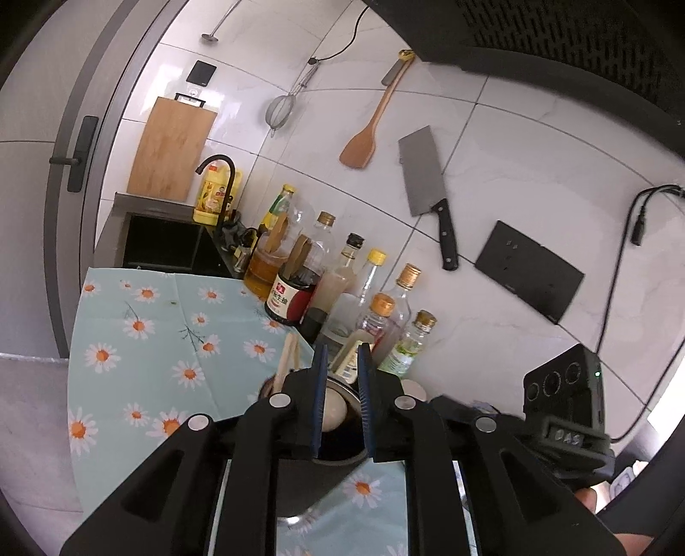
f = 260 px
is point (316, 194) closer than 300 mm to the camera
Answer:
no
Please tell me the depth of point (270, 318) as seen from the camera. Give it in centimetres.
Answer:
57.8 cm
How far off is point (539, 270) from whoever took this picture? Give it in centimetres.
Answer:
31.9 cm
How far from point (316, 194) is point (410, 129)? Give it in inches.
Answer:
11.9 in
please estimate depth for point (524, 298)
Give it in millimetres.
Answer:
334 mm
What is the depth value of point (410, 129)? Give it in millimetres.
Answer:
487 mm
